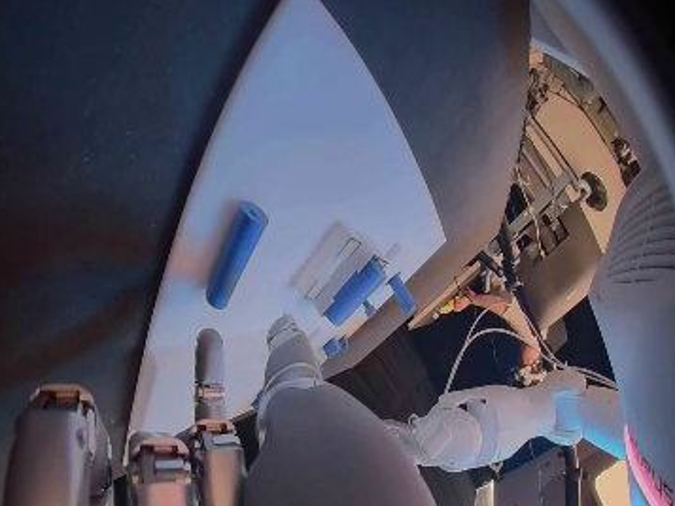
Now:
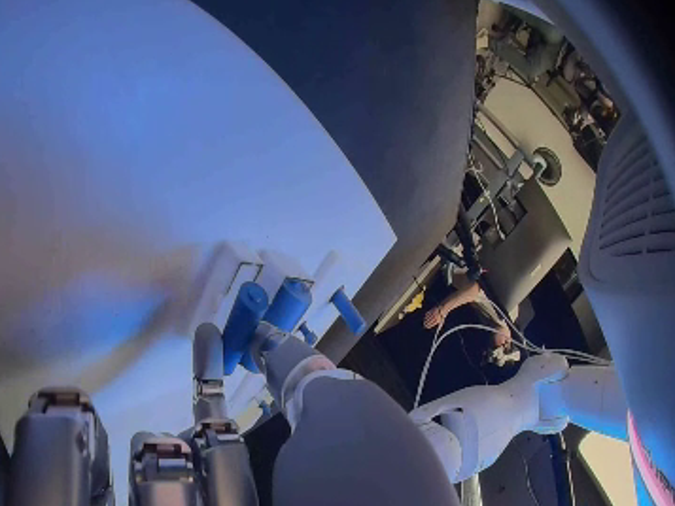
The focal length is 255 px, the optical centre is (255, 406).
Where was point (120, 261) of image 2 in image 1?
[282, 214]
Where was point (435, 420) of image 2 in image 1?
[462, 406]
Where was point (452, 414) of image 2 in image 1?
[477, 404]
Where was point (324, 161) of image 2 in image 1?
[408, 176]
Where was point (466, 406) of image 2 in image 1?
[489, 399]
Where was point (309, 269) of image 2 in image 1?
[381, 251]
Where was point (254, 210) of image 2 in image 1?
[361, 202]
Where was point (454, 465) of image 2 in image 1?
[473, 449]
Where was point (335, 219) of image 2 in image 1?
[405, 217]
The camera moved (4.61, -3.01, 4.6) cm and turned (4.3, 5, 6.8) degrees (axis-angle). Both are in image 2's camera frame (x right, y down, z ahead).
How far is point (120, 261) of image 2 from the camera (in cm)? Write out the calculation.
Same point in image 1: (282, 214)
Lens distortion: too large to triangulate
Depth by eye ~ 8.4 cm
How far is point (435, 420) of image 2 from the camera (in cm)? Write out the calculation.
Same point in image 1: (462, 406)
Lens distortion: too large to triangulate
Depth by eye ~ 32.7 cm
